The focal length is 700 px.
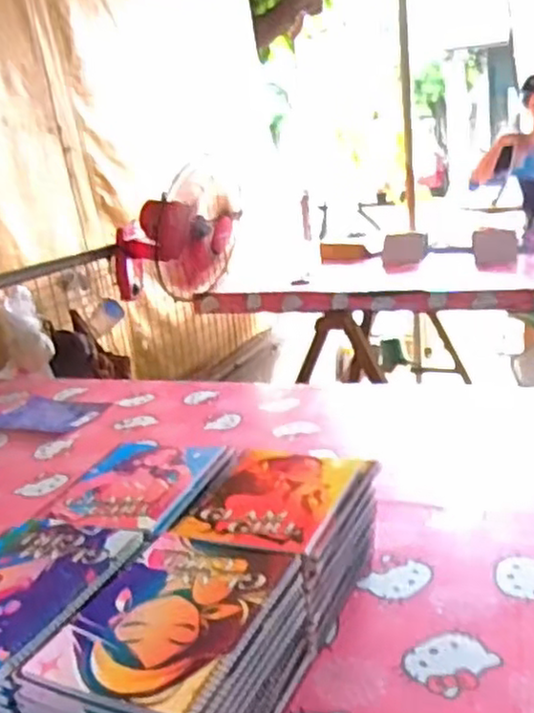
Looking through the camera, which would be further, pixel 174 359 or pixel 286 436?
pixel 174 359

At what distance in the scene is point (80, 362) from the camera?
1869 mm

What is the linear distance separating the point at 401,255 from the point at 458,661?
7.279 ft

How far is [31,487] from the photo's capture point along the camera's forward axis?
110.2cm

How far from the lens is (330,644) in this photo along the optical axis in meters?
0.693

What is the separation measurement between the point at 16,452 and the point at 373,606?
764 mm

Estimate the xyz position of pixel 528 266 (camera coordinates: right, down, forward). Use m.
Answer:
(0.997, -0.344, 2.649)

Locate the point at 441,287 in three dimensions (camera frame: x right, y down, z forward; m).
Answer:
(0.644, -0.255, 2.569)

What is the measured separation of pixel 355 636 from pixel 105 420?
79.2 centimetres

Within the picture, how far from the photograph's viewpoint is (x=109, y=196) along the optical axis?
2316mm

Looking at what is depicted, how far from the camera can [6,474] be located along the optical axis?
118.1 centimetres

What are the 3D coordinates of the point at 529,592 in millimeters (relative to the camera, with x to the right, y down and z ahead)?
(277, 248, 732)

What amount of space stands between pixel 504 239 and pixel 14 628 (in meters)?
2.259

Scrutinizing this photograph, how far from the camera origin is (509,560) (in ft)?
2.593

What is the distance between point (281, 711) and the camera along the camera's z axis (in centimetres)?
61.3

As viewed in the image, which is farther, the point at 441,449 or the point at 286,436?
the point at 286,436

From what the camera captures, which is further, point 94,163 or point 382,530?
point 94,163

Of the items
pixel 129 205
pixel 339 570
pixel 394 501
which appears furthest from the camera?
pixel 129 205

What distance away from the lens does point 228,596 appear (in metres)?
0.598

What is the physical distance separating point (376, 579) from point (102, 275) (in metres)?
1.613

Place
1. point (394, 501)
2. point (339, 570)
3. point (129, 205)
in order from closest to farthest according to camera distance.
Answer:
point (339, 570)
point (394, 501)
point (129, 205)

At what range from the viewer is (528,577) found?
2.480 feet

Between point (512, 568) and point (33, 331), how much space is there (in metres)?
1.301
